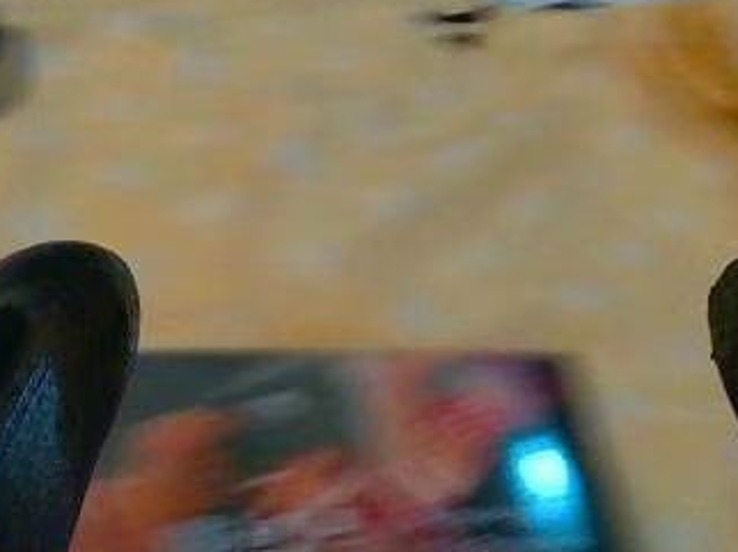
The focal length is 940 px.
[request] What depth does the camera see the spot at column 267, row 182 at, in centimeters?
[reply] 23.2 centimeters
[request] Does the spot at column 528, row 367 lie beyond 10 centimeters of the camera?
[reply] Yes
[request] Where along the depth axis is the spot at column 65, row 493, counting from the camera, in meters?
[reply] 0.085 meters
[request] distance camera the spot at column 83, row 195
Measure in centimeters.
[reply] 22.0 centimeters
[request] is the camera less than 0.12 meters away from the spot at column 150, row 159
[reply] No
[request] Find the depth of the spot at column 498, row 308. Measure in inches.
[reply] 8.7 inches
